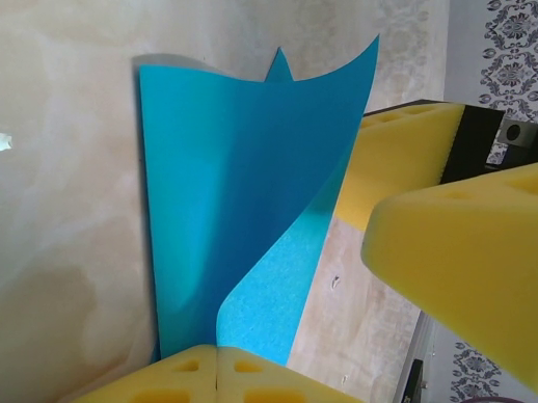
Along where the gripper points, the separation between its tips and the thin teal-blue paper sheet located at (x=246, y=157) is 2.8 cm.
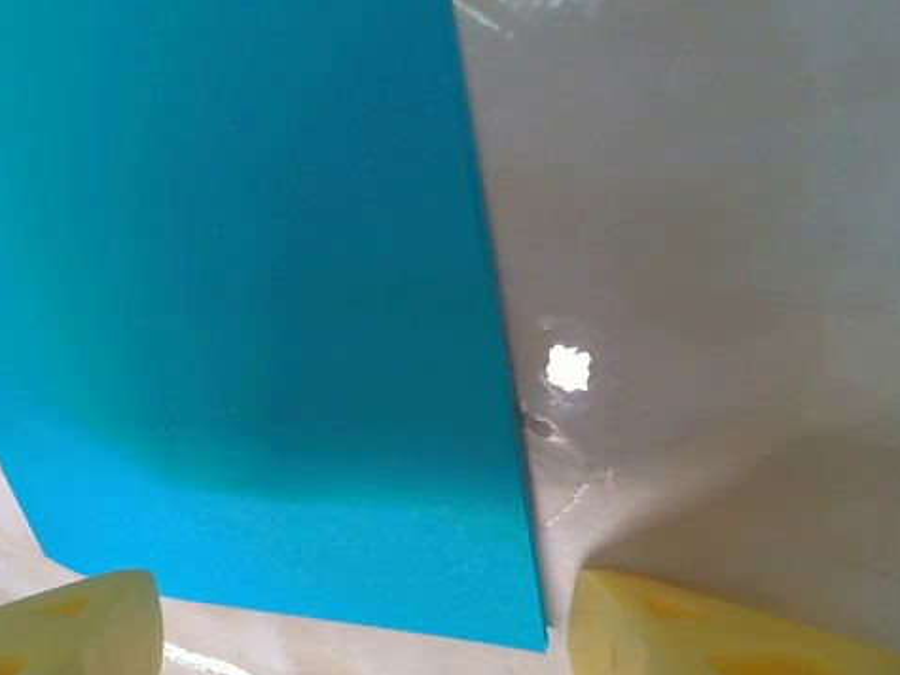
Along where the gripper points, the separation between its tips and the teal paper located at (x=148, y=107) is 2.0 cm.
